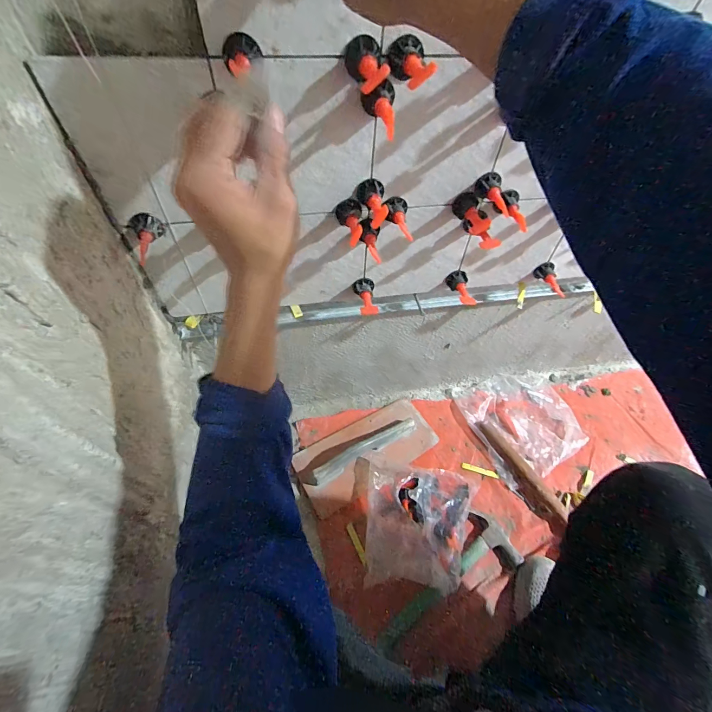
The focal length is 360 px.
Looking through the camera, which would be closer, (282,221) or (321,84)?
(282,221)

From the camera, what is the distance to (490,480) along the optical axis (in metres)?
0.781

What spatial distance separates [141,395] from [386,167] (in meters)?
0.379

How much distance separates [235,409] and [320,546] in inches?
20.12

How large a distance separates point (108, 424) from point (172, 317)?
0.231m

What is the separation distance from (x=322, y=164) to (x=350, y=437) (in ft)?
1.911

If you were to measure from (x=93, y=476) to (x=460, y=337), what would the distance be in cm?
63.2

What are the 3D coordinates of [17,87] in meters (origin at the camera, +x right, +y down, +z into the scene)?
(-0.256, -0.203, 0.269)

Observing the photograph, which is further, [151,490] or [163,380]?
[163,380]

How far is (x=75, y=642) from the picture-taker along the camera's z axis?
0.845 feet

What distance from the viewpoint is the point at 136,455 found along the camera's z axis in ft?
1.241

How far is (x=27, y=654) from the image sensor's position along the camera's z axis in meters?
0.219

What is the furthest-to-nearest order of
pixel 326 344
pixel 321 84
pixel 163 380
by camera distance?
1. pixel 326 344
2. pixel 163 380
3. pixel 321 84

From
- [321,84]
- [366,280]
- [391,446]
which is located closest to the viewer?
[321,84]

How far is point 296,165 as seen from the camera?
37.7 cm

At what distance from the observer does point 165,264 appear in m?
0.445

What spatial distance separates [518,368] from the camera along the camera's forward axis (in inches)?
35.24

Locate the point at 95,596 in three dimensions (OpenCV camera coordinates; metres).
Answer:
(-0.208, 0.192, 0.283)

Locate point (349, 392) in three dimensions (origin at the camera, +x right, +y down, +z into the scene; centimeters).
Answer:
(-1.6, 8.7, 84.3)

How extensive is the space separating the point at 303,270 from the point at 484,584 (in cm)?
64.8

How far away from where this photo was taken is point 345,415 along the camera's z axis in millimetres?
834

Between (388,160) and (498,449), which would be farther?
(498,449)

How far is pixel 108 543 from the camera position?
31.0 centimetres
